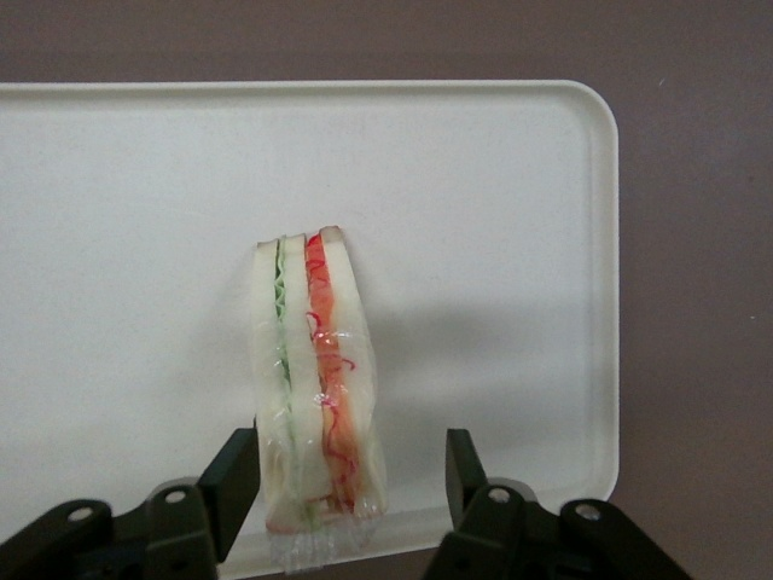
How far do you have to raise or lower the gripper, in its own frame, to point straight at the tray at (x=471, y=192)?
0.093 m up
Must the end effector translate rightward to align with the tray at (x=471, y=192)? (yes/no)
yes
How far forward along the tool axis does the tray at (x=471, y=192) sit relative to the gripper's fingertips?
0.122 m
